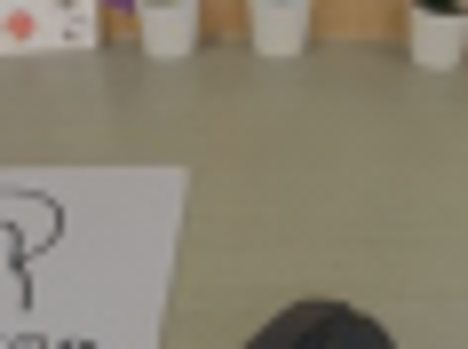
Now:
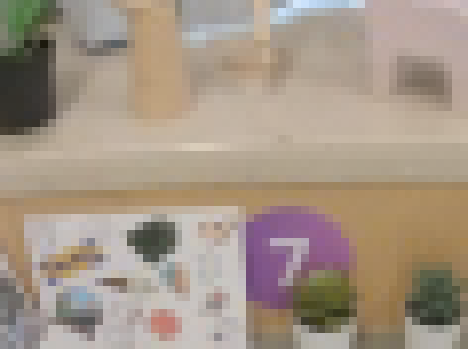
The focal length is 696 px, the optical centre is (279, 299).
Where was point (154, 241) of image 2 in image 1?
out of view
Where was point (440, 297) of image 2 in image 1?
out of view
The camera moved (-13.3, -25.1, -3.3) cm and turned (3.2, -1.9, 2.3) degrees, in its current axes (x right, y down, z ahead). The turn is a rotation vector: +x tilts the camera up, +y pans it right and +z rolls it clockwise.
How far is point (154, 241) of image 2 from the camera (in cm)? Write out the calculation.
In image 1: out of view, so can't triangulate
Estimated depth: about 63.3 cm
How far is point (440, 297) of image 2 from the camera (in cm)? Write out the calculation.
In image 1: out of view, so can't triangulate
Estimated depth: about 61.7 cm
